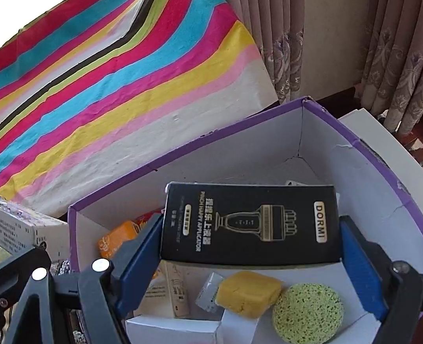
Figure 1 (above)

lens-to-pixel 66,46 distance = 0.528 m
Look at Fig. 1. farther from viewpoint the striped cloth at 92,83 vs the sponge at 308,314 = the striped cloth
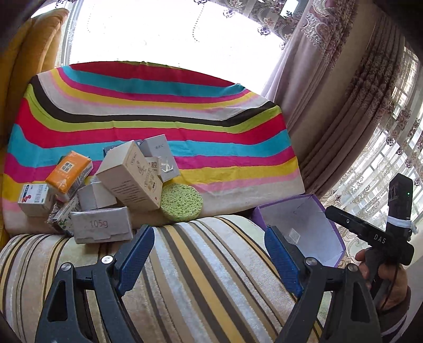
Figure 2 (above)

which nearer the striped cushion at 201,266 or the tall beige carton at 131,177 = the striped cushion
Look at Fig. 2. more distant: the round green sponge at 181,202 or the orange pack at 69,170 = the round green sponge
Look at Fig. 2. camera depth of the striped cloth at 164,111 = 0.518 m
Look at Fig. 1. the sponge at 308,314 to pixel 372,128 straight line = 0.299 m
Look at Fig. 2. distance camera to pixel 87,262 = 0.115 m
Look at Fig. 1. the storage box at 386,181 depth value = 0.178 m
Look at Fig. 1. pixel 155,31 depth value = 0.390 m
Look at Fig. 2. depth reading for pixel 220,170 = 0.393 m
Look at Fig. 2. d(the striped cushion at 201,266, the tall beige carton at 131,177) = 0.129 m
